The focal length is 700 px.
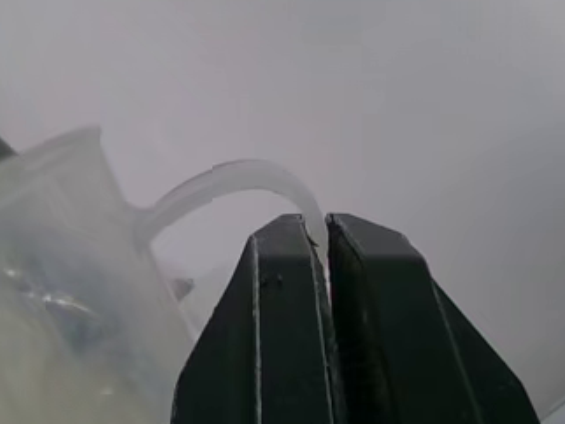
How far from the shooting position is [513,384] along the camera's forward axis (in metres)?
0.069

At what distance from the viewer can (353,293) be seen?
0.253 ft

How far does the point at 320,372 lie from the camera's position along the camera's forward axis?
66 mm

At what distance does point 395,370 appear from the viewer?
66 mm

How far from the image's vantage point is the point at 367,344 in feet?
0.228

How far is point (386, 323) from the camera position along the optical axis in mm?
70

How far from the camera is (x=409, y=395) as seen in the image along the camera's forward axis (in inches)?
2.51
